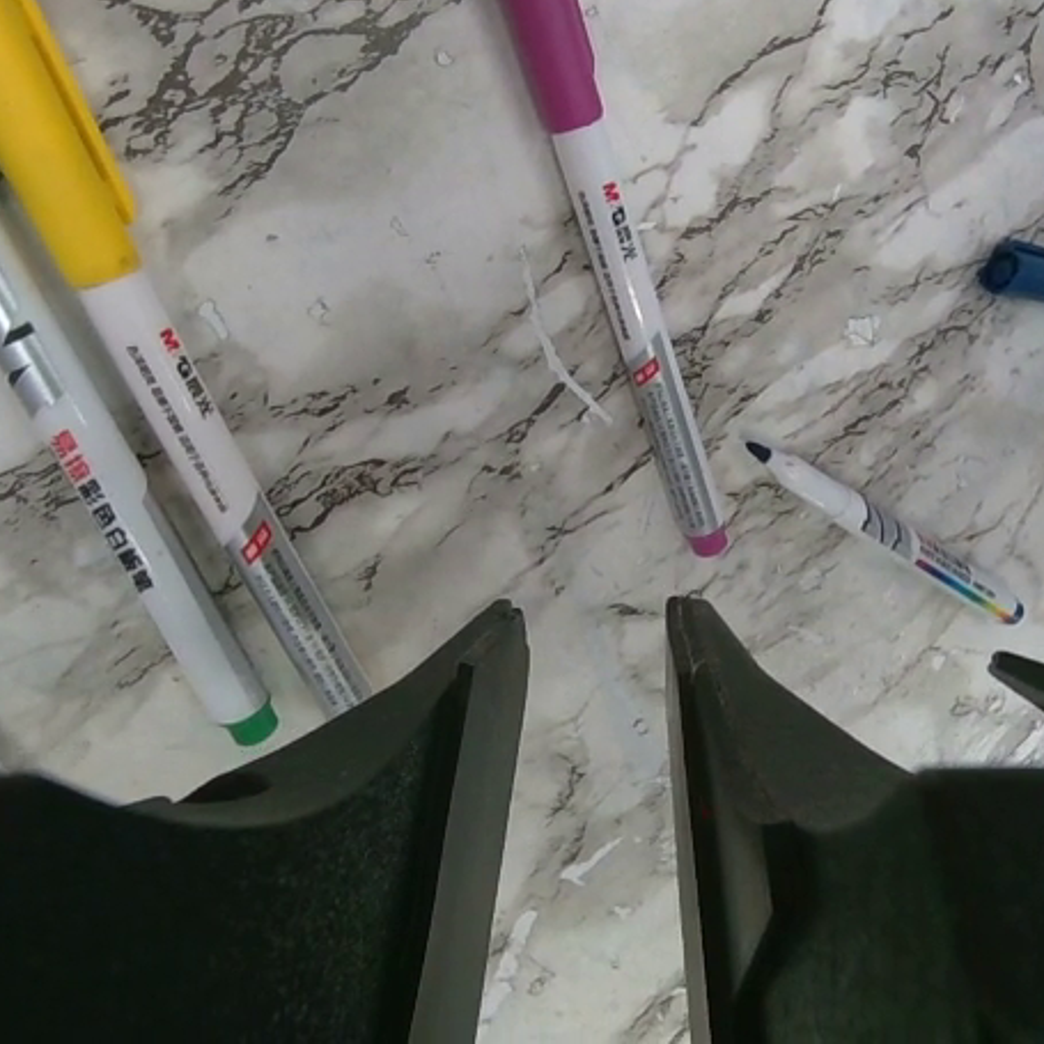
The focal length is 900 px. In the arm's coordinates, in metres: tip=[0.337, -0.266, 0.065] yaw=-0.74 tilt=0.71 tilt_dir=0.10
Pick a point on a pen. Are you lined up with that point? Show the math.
Pen: pixel (600, 189)
Where the gripper would land, going straight down: (484, 521)
Offset right in the picture ≈ 0.022 m
Offset up in the picture ≈ 0.066 m
Picture right, in the arm's axes = (cos(yaw), sin(yaw)) = (cos(-0.74), sin(-0.74)) = (0.738, -0.674)
Picture up, in the arm's axes = (-sin(yaw), cos(yaw)) = (0.674, 0.738)
Move = offset right · picture right + offset up · picture up = 0.022 · (0.738, -0.674) + 0.066 · (0.674, 0.738) = (0.061, 0.034) m
New position = tip + move = (0.337, -0.266) + (0.061, 0.034) = (0.398, -0.232) m
Length of the move = √(0.061² + 0.034²) = 0.070 m
Lined up (within 0.02 m)? 0.070 ≥ 0.02, so no
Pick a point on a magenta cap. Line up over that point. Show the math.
Magenta cap: pixel (554, 58)
Where the gripper would land, going straight down: (484, 521)
Offset right in the picture ≈ 0.013 m
Offset up in the picture ≈ 0.088 m
Picture right, in the arm's axes = (cos(yaw), sin(yaw)) = (cos(-0.74), sin(-0.74)) = (0.738, -0.674)
Picture up, in the arm's axes = (-sin(yaw), cos(yaw)) = (0.674, 0.738)
Move = offset right · picture right + offset up · picture up = 0.013 · (0.738, -0.674) + 0.088 · (0.674, 0.738) = (0.069, 0.056) m
New position = tip + move = (0.337, -0.266) + (0.069, 0.056) = (0.406, -0.210) m
Length of the move = √(0.069² + 0.056²) = 0.089 m
Already lined up (within 0.02 m)? 0.089 ≥ 0.02, so no
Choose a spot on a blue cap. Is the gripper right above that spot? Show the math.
Blue cap: pixel (1024, 269)
Where the gripper would land, going straight down: (484, 521)
Offset right in the picture ≈ 0.144 m
Offset up in the picture ≈ 0.045 m
Picture right, in the arm's axes = (cos(yaw), sin(yaw)) = (cos(-0.74), sin(-0.74)) = (0.738, -0.674)
Picture up, in the arm's axes = (-sin(yaw), cos(yaw)) = (0.674, 0.738)
Move = offset right · picture right + offset up · picture up = 0.144 · (0.738, -0.674) + 0.045 · (0.674, 0.738) = (0.137, -0.064) m
New position = tip + move = (0.337, -0.266) + (0.137, -0.064) = (0.474, -0.330) m
Length of the move = √(0.137² + (-0.064)²) = 0.151 m
Lined up (within 0.02 m)? 0.151 ≥ 0.02, so no
